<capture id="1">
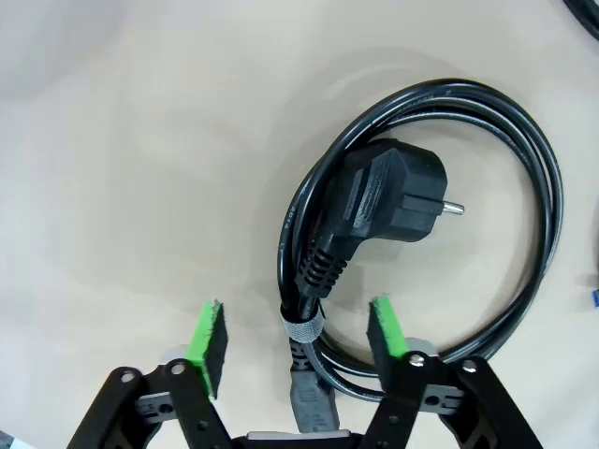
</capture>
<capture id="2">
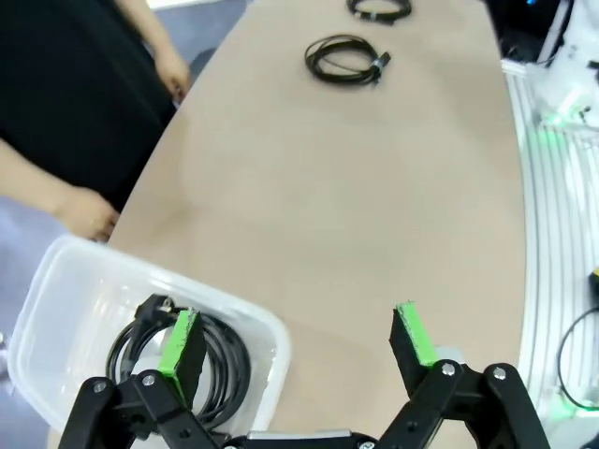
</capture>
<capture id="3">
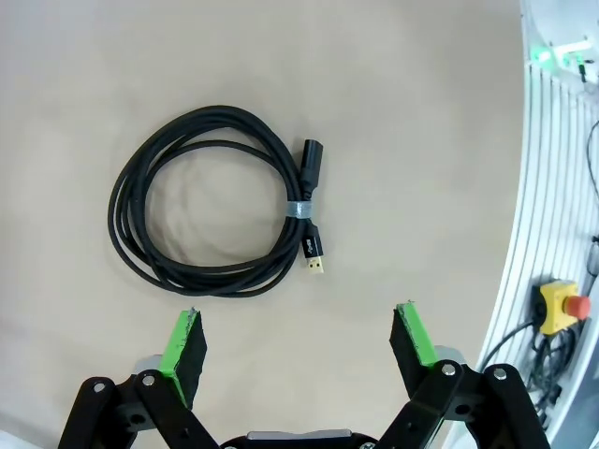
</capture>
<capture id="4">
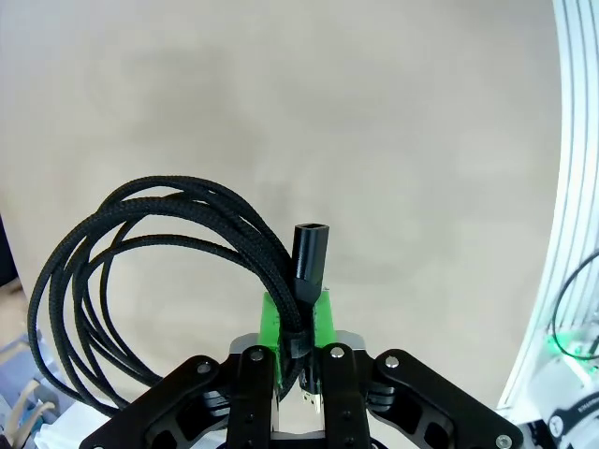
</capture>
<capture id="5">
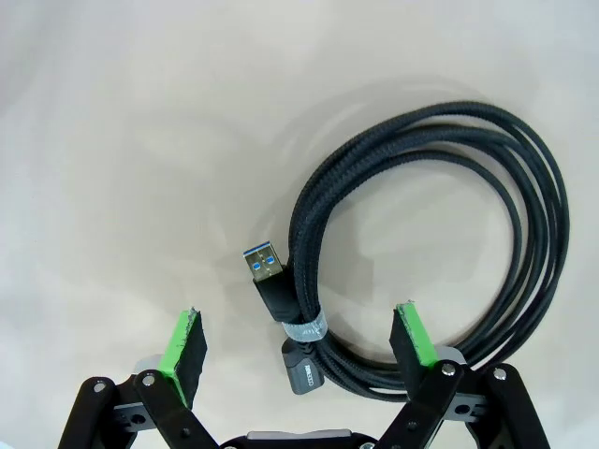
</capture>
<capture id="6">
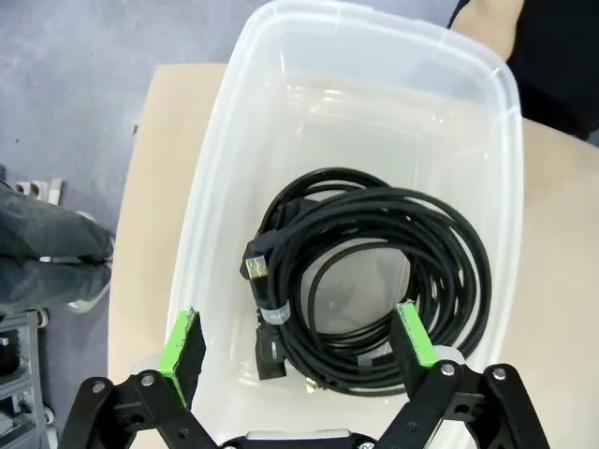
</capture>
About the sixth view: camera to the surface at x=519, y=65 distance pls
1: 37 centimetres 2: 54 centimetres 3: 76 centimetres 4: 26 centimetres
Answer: 1: 37 centimetres
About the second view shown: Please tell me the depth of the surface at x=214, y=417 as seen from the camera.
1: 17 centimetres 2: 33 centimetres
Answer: 2: 33 centimetres
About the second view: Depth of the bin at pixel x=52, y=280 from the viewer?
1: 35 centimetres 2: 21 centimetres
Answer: 1: 35 centimetres
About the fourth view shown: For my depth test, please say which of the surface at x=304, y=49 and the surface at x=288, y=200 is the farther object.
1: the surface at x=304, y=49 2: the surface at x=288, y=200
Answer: 2: the surface at x=288, y=200
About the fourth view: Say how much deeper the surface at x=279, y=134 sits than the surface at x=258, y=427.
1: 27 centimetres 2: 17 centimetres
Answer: 2: 17 centimetres
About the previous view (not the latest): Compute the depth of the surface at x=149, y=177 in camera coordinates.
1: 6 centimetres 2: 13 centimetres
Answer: 2: 13 centimetres
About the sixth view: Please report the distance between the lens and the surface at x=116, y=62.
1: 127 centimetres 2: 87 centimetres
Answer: 1: 127 centimetres
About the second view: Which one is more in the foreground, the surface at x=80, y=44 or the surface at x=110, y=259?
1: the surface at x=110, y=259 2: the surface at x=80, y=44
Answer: 1: the surface at x=110, y=259
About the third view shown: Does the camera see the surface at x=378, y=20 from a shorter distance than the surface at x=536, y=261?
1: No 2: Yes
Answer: 2: Yes
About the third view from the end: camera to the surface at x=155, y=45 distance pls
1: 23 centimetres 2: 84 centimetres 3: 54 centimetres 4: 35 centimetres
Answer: 1: 23 centimetres
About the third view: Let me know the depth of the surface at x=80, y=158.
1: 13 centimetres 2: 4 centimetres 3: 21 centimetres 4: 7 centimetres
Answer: 3: 21 centimetres
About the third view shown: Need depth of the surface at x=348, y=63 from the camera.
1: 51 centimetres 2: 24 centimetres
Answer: 2: 24 centimetres
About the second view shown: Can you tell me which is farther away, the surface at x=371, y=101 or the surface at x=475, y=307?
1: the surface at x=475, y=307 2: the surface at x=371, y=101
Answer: 2: the surface at x=371, y=101
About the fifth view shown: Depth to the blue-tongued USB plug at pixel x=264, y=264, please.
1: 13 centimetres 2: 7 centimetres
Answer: 1: 13 centimetres
